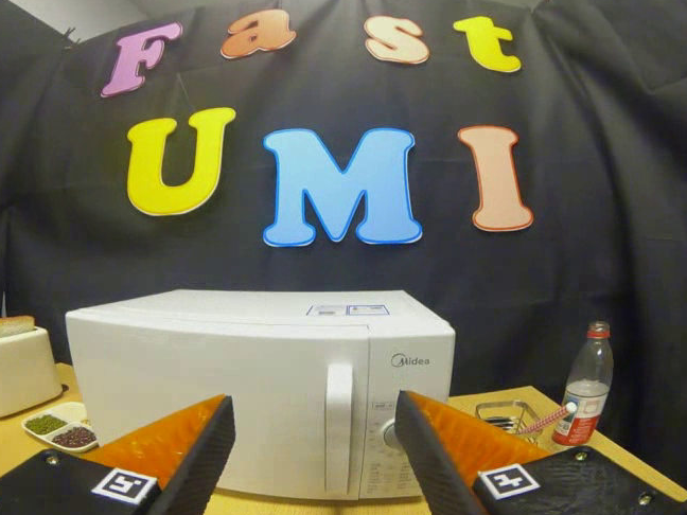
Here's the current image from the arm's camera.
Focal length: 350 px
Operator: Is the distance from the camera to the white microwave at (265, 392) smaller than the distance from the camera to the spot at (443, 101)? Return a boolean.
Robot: True
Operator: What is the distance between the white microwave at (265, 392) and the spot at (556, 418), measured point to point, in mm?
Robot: 281 mm.
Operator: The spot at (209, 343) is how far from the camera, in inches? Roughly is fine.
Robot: 11 in.
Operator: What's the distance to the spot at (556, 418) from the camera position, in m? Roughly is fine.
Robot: 0.26 m.
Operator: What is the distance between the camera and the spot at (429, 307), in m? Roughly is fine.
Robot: 0.70 m.
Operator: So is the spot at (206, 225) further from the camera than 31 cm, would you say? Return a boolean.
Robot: True
